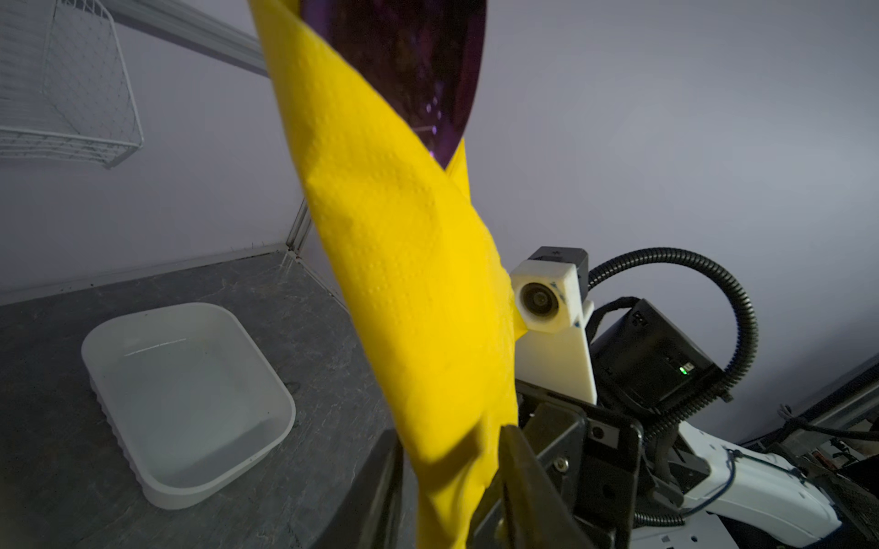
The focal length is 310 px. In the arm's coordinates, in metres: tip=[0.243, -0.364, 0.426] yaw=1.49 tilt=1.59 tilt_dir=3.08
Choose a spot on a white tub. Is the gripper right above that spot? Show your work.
White tub: pixel (190, 494)
Spot straight below the gripper: below the image
Gap right in the image ≈ -0.095 m
Gap up in the image ≈ 0.134 m
Image right, in the arm's axes = (cos(yaw), sin(yaw)) = (cos(1.49), sin(1.49)) = (0.081, 0.997)
Image up, in the arm's axes = (-sin(yaw), cos(yaw)) = (-0.997, 0.081)
Move = gap right × image right + gap up × image up = -0.095 × (0.081, 0.997) + 0.134 × (-0.997, 0.081) = (-0.141, -0.084) m
Goal = tip + move = (0.243, -0.364) + (-0.141, -0.084) = (0.102, -0.448) m
Distance to move = √((-0.141)² + (-0.084)²) = 0.164 m
Lined up (within 0.02 m)? 0.164 ≥ 0.02, so no
